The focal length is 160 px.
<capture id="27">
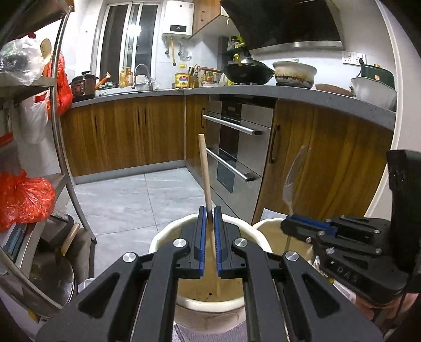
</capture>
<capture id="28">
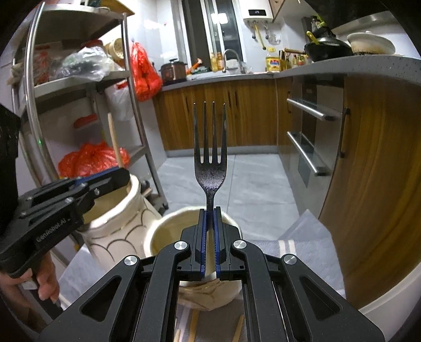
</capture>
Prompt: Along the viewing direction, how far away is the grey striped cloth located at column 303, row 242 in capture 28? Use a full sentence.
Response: The camera is 19.0 cm from the grey striped cloth located at column 303, row 242 in capture 28.

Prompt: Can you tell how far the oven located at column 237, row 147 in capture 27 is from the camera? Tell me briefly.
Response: The depth is 78.9 cm.

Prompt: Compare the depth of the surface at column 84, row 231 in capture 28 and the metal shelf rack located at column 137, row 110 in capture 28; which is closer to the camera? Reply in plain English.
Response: The surface at column 84, row 231 in capture 28, by the look of it.

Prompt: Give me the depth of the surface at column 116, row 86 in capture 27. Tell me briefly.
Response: Somewhere near 150.0 cm.

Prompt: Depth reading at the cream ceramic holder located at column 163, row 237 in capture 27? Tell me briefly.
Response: I'd estimate 11.0 cm.

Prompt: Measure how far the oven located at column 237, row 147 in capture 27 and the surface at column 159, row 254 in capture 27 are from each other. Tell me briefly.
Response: Around 75.7 cm.

